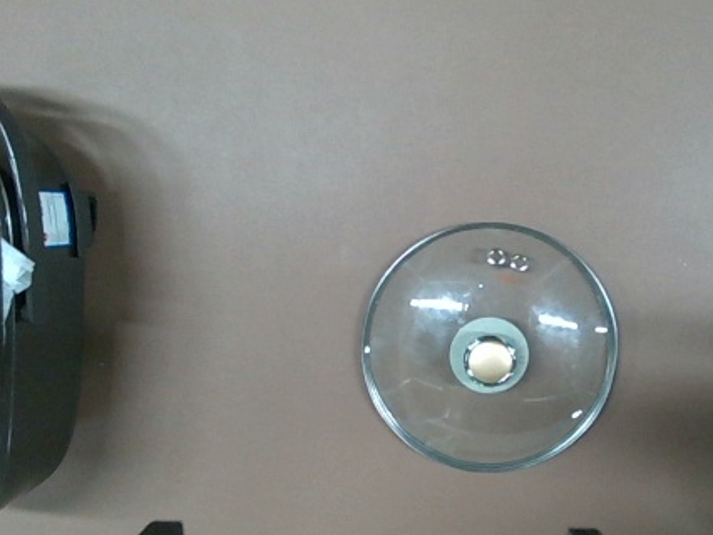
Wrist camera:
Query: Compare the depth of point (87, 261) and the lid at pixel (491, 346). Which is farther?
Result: Point (87, 261)
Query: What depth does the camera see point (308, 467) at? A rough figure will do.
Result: About 641 mm
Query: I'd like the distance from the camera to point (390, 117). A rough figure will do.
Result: About 605 mm
